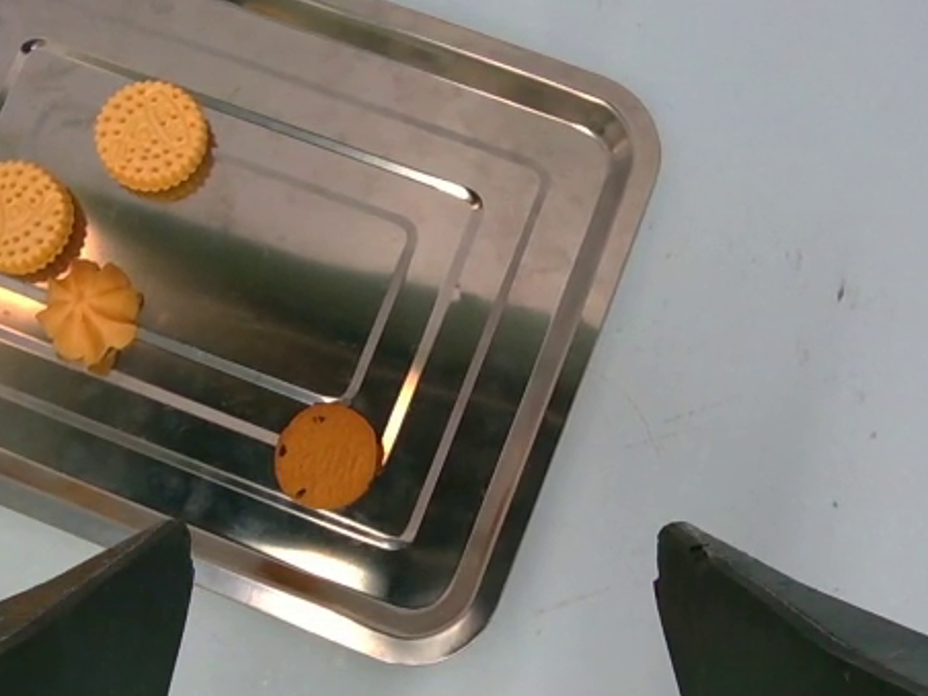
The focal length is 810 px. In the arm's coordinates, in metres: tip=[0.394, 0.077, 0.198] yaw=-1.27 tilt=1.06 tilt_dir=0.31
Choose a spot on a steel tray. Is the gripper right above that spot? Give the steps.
Steel tray: at (405, 233)
Spot straight below the gripper: (433, 568)
Gap right in the image ~ -0.012 m
Gap up in the image ~ 0.141 m
Image right, in the arm's axes = (cos(yaw), sin(yaw)) = (cos(-1.27), sin(-1.27)) = (0.296, -0.955)
Image up, in the arm's axes = (-sin(yaw), cos(yaw)) = (0.955, 0.296)
Move = gap right * image right + gap up * image up = -0.012 * (0.296, -0.955) + 0.141 * (0.955, 0.296) = (0.131, 0.053) m
Target = tip + move = (0.394, 0.077) + (0.131, 0.053) = (0.525, 0.130) m
Length of the move = sqrt(0.131**2 + 0.053**2) = 0.141 m
Lined up (within 0.02 m)? 0.141 >= 0.02, so no
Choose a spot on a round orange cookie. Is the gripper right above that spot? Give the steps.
Round orange cookie: at (327, 454)
Spot straight below the gripper: (433, 568)
Gap right in the image ~ -0.043 m
Gap up in the image ~ 0.045 m
Image right, in the arm's axes = (cos(yaw), sin(yaw)) = (cos(-1.27), sin(-1.27)) = (0.296, -0.955)
Image up, in the arm's axes = (-sin(yaw), cos(yaw)) = (0.955, 0.296)
Move = gap right * image right + gap up * image up = -0.043 * (0.296, -0.955) + 0.045 * (0.955, 0.296) = (0.030, 0.054) m
Target = tip + move = (0.394, 0.077) + (0.030, 0.054) = (0.424, 0.131) m
Length of the move = sqrt(0.030**2 + 0.054**2) = 0.062 m
Lined up (within 0.02 m)? 0.062 >= 0.02, so no
